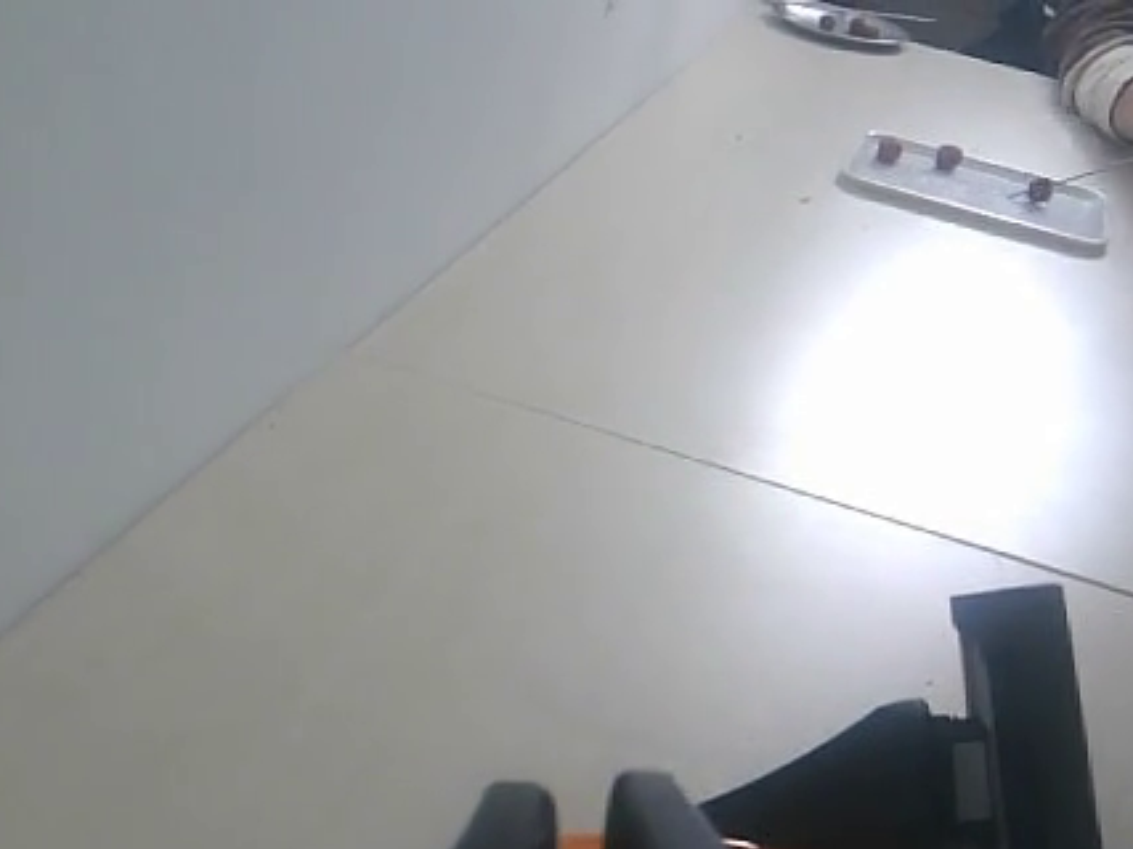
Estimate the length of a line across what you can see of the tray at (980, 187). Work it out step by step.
Physical size ≈ 24.6 cm
Edges: (852, 156), (1105, 227)
Apparent size = √((1105 − 852)² + (227 − 156)²) = 263 px
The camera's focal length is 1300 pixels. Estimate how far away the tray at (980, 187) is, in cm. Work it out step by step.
Distance from the camera = focal length × physical size ÷ apparent size = 1300 × 24.6 ÷ 263 = 121.6 cm
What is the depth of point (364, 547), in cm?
60.6
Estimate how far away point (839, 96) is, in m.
1.50
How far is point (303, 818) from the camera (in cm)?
46.2
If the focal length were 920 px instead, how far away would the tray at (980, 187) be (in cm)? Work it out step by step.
Distance from the camera = focal length × physical size ÷ apparent size = 920 × 24.6 ÷ 263 = 86.1 cm
